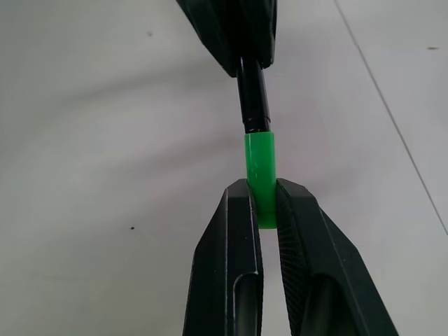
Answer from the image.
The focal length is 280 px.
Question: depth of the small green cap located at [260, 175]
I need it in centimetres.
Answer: 9.5 cm

